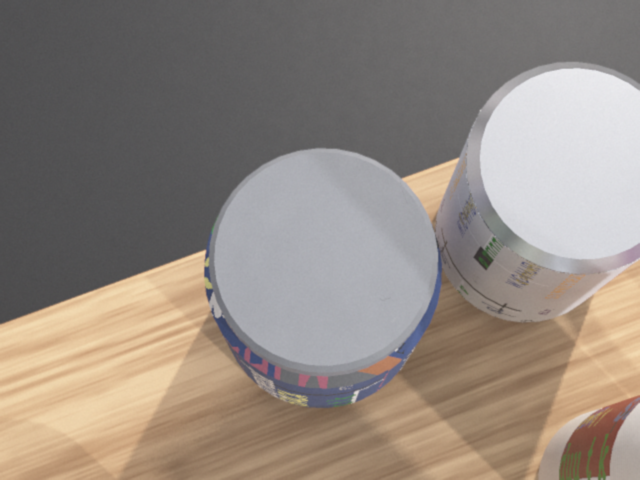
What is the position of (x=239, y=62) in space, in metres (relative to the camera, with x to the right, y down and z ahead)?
(-0.085, -0.188, 1.208)

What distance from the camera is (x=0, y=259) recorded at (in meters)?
1.158

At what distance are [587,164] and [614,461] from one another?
0.097 meters

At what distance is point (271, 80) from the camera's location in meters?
1.203

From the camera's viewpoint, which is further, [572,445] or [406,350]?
[572,445]

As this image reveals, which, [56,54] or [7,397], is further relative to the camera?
[56,54]

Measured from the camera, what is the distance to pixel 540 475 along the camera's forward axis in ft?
1.506

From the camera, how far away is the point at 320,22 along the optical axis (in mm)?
1218

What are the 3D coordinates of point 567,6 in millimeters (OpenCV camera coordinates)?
(265, -250, 1224)

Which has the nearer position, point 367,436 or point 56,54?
point 367,436

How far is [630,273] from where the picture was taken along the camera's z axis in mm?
482

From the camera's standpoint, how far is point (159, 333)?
475 mm

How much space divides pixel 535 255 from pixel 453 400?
0.115 meters

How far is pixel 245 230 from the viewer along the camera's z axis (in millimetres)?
377

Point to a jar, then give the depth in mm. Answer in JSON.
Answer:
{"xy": [322, 276], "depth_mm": 373}

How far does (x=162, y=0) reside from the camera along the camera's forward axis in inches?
48.15

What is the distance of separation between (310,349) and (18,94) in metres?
0.907

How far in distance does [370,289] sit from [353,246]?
0.050ft
